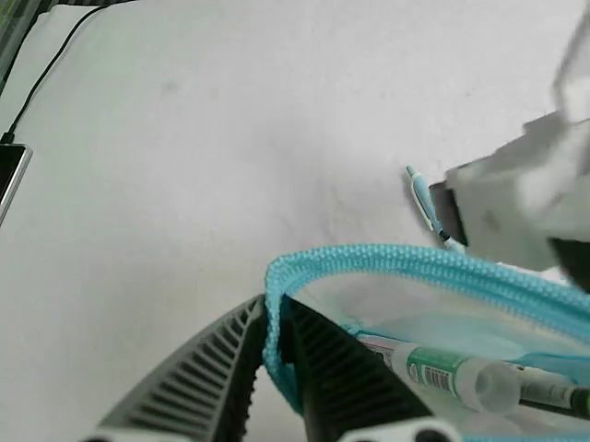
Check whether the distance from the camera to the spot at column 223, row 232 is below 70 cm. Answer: Yes.
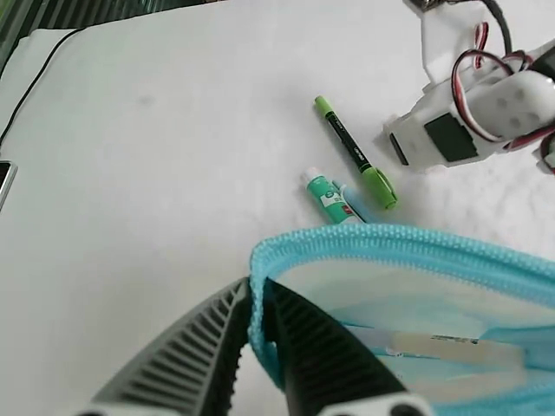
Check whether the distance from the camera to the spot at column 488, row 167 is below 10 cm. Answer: No.
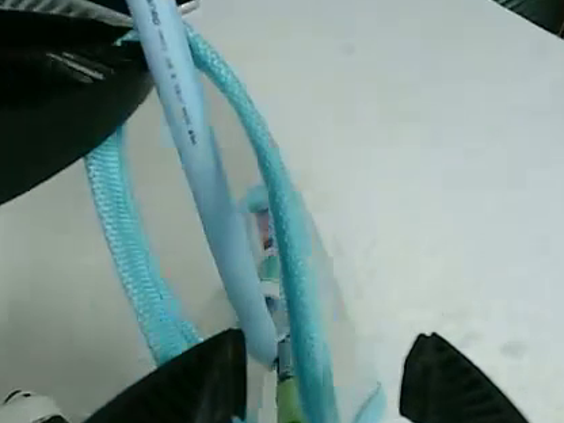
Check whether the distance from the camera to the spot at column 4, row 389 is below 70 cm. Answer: Yes.
